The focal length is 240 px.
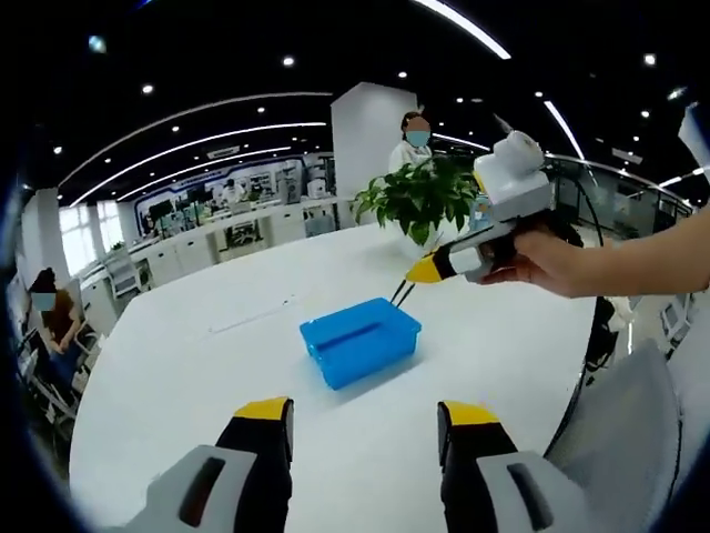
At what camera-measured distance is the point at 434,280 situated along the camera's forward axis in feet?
0.796

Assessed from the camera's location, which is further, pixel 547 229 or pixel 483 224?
pixel 483 224

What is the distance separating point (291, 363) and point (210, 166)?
5507 millimetres

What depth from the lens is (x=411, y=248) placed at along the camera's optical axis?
758mm

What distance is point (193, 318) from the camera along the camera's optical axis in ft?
1.662

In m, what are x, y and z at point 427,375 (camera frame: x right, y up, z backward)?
(0.093, -0.138, -0.332)

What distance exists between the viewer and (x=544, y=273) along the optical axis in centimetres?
19.3

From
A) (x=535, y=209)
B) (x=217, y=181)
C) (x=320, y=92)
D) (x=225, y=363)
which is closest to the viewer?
(x=535, y=209)

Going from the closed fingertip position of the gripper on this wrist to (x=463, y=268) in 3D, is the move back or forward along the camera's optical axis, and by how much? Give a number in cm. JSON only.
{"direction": "forward", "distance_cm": 9.7}

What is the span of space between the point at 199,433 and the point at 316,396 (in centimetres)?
19.9

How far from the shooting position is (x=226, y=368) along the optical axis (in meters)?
0.354

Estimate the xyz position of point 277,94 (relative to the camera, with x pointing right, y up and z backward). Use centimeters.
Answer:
(-129.1, 275.9, -236.1)

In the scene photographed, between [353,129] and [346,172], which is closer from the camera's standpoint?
[353,129]

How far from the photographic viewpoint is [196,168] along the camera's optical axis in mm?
3620

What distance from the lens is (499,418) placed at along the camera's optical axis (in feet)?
0.793

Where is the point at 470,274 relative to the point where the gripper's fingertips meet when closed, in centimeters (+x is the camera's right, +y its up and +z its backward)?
(10.3, 7.0, -10.9)

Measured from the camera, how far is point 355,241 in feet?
3.208

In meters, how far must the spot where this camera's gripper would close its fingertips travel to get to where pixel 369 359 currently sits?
0.217

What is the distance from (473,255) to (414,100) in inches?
133.35

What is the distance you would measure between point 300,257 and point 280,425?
825 millimetres

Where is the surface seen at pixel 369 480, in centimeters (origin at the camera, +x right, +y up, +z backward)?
(0.3, -21.5, -19.3)

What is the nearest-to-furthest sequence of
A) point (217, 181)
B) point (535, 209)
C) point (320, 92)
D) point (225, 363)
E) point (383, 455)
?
point (535, 209), point (383, 455), point (225, 363), point (320, 92), point (217, 181)

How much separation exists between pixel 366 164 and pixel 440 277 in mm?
2917

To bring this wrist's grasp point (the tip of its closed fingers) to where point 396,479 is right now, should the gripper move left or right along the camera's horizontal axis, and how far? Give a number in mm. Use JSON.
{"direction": "right", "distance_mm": 29}

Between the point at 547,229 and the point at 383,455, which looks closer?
the point at 547,229

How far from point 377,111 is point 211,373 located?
3.081 m

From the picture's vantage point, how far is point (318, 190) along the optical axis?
10.307ft
